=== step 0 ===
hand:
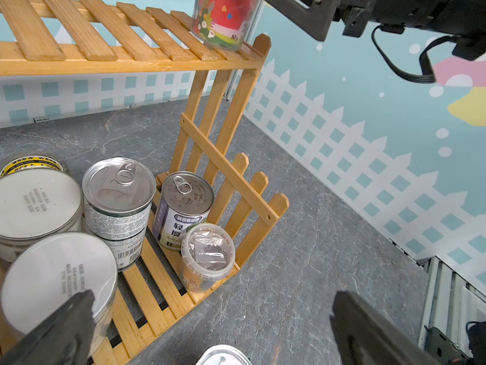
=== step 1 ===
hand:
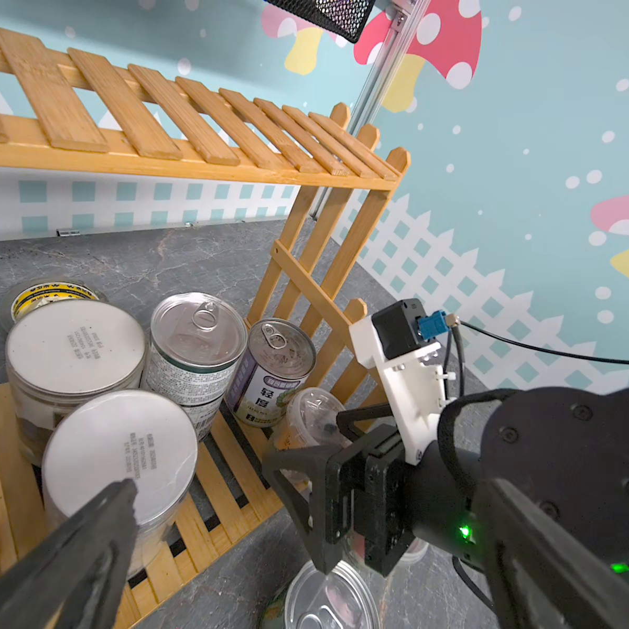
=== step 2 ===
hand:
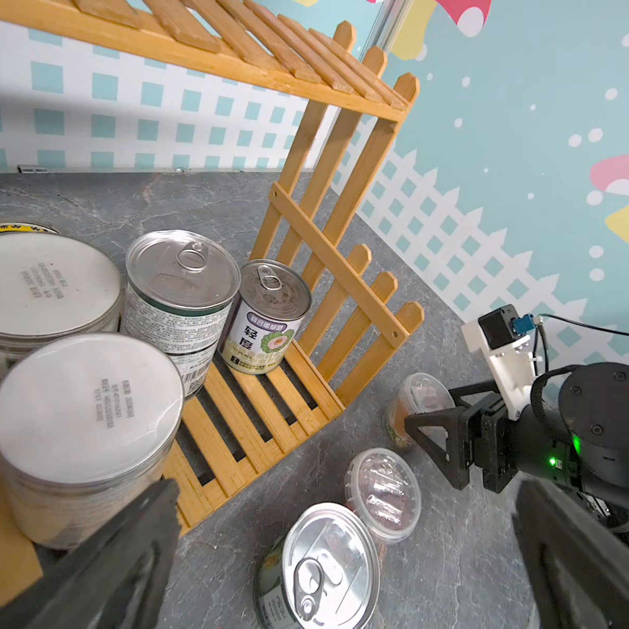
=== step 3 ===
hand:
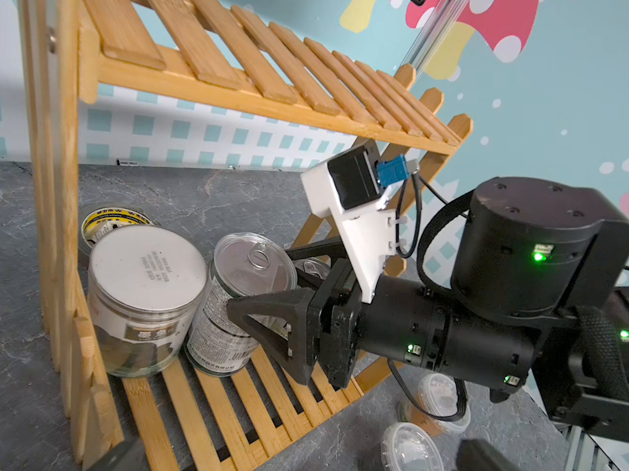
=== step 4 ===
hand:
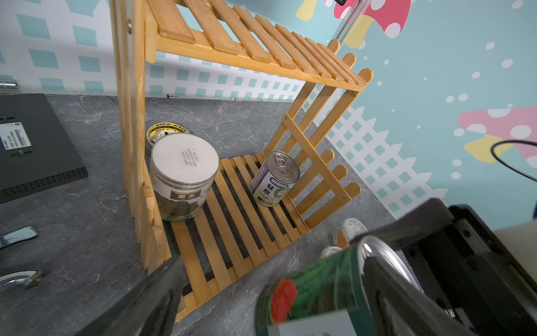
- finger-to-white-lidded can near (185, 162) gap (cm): 19.2
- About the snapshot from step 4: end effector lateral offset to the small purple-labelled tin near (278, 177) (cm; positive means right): +1.5
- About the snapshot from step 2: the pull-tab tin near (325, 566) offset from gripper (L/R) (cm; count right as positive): -1.2
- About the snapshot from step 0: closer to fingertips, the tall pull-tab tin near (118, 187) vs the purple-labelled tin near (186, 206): tall pull-tab tin
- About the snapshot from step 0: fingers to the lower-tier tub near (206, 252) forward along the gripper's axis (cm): 17.0
